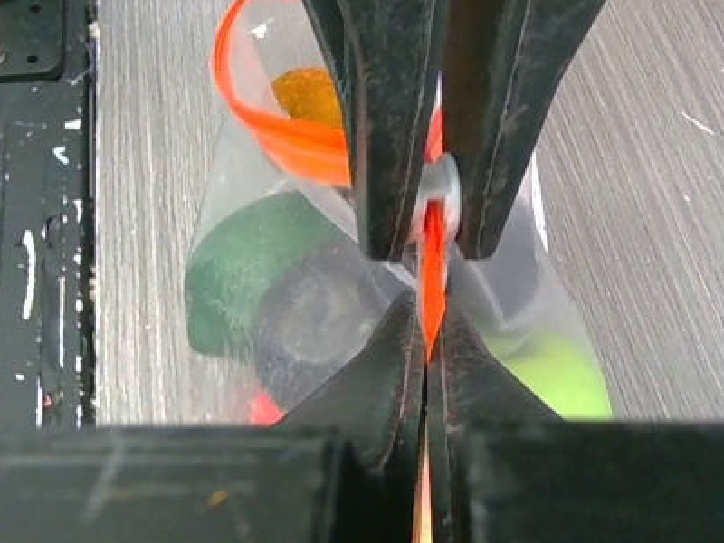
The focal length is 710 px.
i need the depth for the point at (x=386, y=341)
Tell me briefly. 114 mm.
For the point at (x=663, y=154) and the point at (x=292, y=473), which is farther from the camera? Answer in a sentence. I'd go with the point at (x=663, y=154).
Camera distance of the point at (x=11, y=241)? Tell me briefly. 391 mm.
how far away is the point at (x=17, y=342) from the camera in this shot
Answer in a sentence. The point at (x=17, y=342) sits about 369 mm away.
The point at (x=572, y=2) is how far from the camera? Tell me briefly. Maybe 88 mm.
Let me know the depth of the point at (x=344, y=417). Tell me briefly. Around 85 mm.
